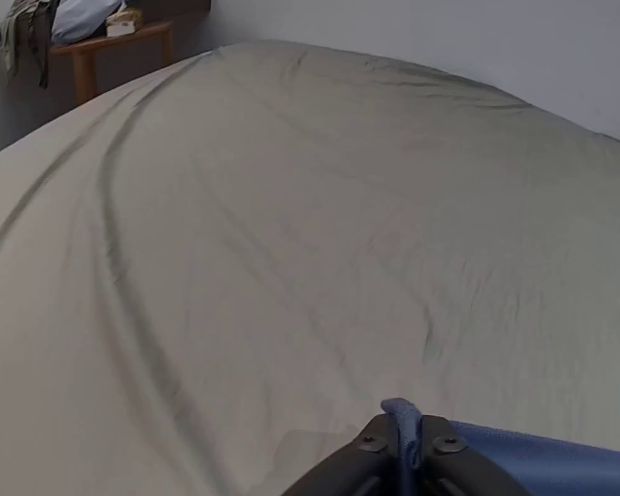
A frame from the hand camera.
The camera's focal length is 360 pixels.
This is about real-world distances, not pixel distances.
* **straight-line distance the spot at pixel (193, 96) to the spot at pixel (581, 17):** 45 inches
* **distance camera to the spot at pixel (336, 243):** 16 inches
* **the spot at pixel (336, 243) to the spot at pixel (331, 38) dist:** 43 inches
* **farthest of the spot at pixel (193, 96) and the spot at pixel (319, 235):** the spot at pixel (193, 96)
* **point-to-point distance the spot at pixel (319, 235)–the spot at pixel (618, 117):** 46 inches
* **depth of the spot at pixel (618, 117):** 33 inches
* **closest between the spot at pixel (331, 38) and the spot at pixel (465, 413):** the spot at pixel (465, 413)
